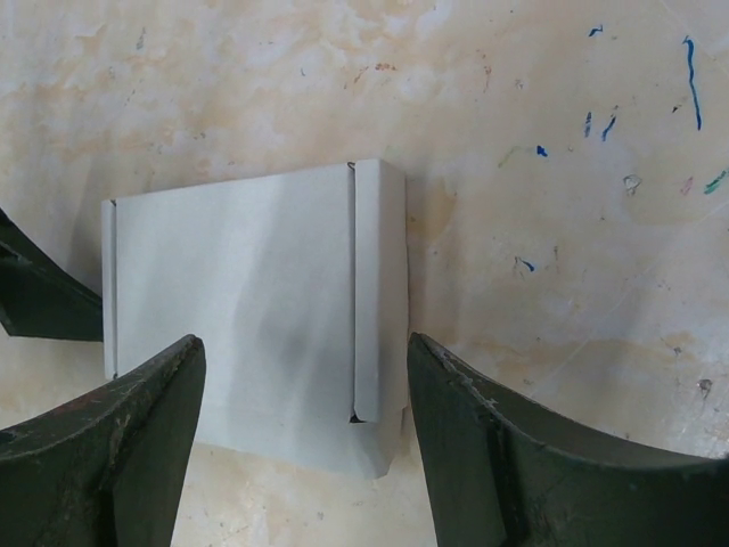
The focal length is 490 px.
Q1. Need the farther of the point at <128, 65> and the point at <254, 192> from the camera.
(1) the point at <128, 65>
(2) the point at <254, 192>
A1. 1

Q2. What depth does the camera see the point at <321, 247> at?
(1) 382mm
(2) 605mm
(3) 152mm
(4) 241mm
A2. 3

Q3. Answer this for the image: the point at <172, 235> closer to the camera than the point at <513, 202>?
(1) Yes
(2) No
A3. 2

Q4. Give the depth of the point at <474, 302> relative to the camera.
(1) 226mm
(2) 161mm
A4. 2

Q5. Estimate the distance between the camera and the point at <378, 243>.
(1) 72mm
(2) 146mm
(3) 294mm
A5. 2

